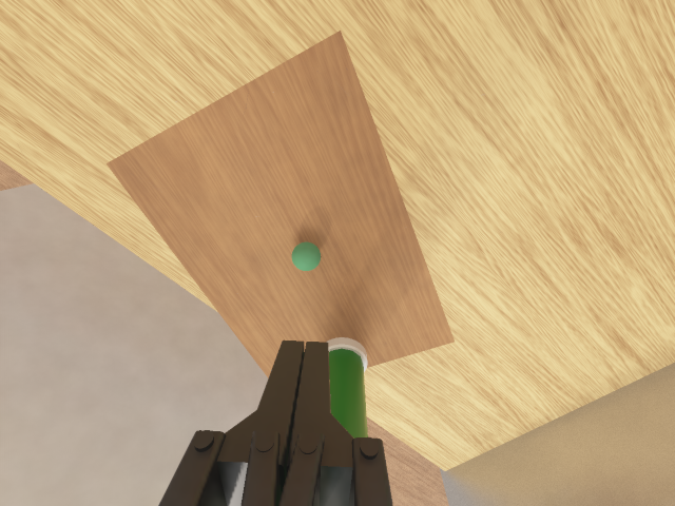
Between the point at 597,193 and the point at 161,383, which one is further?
the point at 161,383

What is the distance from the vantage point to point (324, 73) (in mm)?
347

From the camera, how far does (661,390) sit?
50.4cm

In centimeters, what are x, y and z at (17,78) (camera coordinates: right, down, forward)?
(-39.8, -21.7, 36.2)

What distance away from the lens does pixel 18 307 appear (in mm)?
568

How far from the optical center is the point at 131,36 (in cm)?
33.9

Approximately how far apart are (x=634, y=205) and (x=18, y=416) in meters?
0.99

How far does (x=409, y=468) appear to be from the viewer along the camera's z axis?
6.742 ft

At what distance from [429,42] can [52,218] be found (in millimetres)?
929

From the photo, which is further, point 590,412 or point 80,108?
point 590,412

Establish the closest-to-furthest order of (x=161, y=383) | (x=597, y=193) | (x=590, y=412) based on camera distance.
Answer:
(x=597, y=193) < (x=590, y=412) < (x=161, y=383)

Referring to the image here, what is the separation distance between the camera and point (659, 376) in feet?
1.70

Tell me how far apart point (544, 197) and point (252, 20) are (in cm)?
42.9

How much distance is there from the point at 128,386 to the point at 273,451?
727 millimetres

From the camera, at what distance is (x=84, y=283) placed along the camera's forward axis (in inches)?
27.08

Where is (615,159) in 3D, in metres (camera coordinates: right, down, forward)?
(0.358, -0.120, 0.376)

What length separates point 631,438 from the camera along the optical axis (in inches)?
19.44
